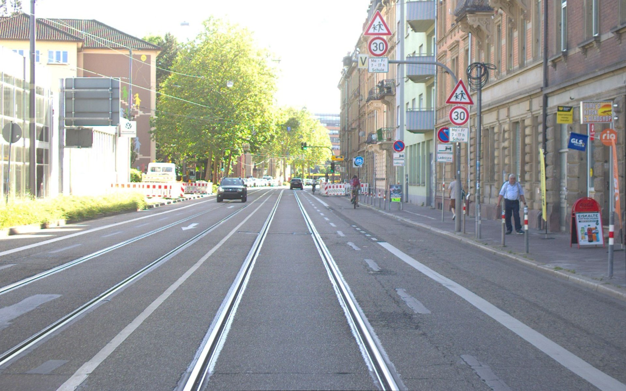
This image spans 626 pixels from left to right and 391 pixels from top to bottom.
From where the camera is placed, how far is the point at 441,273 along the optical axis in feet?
61.3

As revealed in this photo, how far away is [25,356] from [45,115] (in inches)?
1792

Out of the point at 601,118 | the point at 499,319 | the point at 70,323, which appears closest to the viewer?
the point at 70,323

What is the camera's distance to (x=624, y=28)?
25.5m

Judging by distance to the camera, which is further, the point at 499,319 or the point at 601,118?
the point at 601,118

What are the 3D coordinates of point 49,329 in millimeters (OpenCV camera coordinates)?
(-2569, 1353, 10989)

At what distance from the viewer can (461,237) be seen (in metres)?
30.6

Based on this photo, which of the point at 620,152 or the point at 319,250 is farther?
the point at 620,152

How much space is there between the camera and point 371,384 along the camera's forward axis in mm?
8416

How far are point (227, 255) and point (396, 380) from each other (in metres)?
13.4

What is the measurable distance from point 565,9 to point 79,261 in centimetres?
1727

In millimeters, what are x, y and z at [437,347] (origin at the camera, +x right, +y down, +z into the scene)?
(1158, 1411, 10202)

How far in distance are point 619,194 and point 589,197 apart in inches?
85.7

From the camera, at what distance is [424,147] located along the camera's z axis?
218 ft

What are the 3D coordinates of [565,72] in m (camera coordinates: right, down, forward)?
(7.15, -3.32, 31.39)

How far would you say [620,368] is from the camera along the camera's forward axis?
9.54m

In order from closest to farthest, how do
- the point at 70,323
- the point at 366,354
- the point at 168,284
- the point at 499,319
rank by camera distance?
1. the point at 366,354
2. the point at 70,323
3. the point at 499,319
4. the point at 168,284

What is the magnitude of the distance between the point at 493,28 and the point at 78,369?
34.0 metres

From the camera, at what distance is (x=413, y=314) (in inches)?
498

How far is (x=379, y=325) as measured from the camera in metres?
11.8

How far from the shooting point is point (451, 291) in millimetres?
15453

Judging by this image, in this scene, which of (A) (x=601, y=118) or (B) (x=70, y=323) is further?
(A) (x=601, y=118)

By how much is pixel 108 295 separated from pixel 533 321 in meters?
5.32
